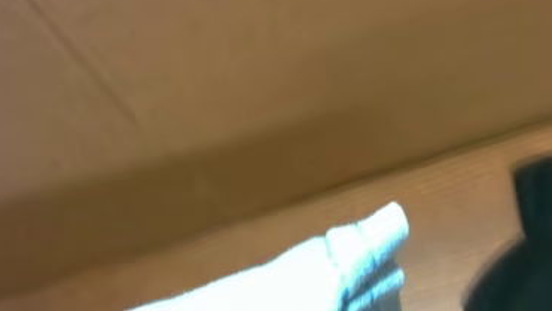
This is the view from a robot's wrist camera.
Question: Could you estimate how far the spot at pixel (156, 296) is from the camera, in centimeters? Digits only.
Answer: 65.4

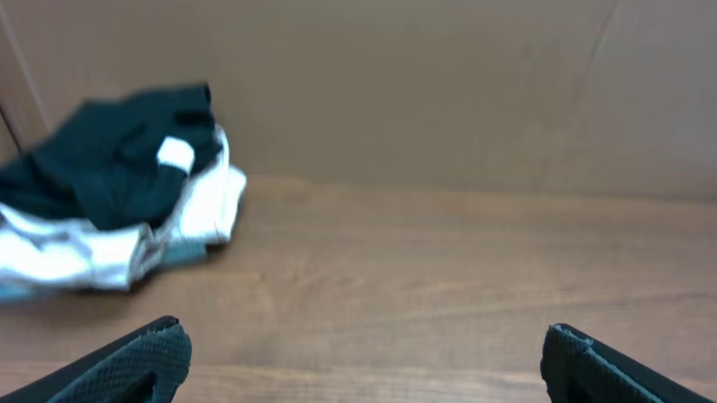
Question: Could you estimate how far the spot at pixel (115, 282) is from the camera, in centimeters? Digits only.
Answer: 32.4

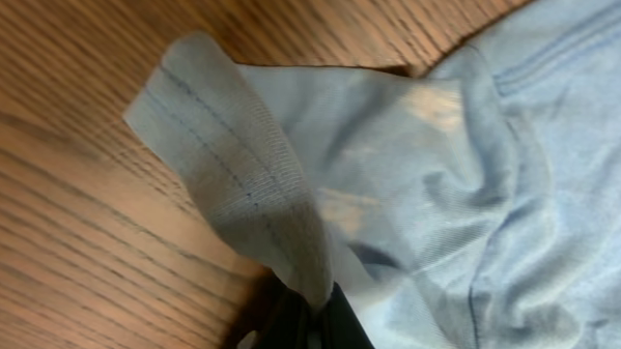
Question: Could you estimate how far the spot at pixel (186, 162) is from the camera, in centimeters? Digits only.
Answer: 11.3

